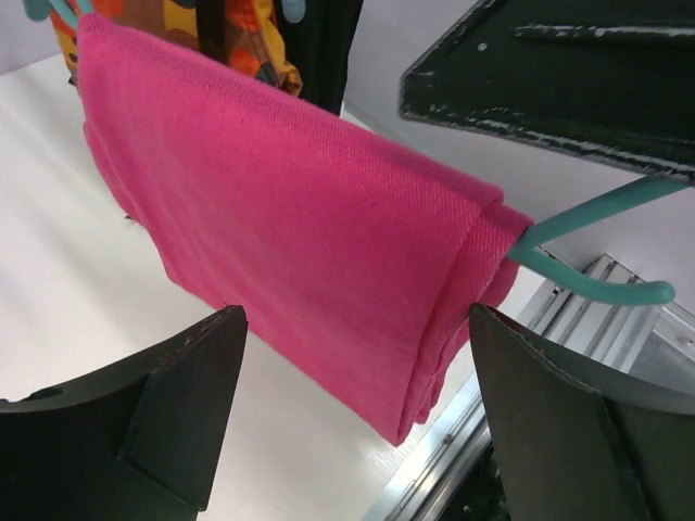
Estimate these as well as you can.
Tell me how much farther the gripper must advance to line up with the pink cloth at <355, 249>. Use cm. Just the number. 2.9
